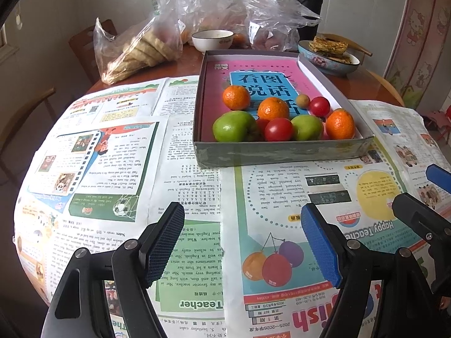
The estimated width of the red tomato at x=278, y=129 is 0.029m.
